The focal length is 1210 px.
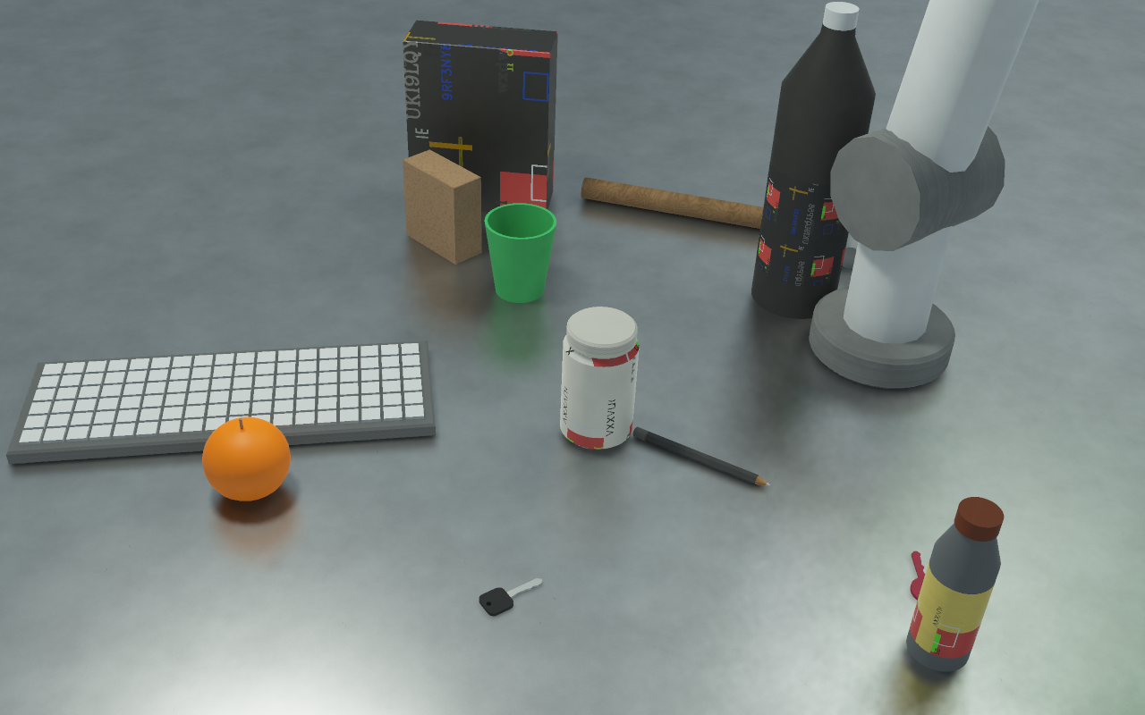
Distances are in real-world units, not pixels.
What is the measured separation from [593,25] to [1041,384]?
99.1 centimetres

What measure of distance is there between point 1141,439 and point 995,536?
1.235 ft

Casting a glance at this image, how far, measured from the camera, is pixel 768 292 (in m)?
1.239

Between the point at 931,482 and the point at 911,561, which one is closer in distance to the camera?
the point at 911,561

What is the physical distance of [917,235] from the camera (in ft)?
3.439

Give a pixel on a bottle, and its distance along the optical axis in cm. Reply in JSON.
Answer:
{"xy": [804, 165], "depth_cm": 114.3}

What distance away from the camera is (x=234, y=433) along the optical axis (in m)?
0.966

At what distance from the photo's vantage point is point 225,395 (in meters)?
1.079

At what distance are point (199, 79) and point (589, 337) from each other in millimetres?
924

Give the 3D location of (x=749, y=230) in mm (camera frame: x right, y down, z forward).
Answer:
(202, -146, 1384)

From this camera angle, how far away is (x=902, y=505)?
1019mm

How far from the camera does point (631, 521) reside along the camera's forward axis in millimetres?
992

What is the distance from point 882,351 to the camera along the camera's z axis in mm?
1138

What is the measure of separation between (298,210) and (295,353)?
0.304m

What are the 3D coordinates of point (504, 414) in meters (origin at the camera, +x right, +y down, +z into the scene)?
(-0.062, 0.052, 1.099)

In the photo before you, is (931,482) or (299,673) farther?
(931,482)

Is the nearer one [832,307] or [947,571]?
[947,571]

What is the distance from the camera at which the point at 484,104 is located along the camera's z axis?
1318mm

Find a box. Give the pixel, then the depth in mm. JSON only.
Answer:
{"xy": [485, 105], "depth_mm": 1318}
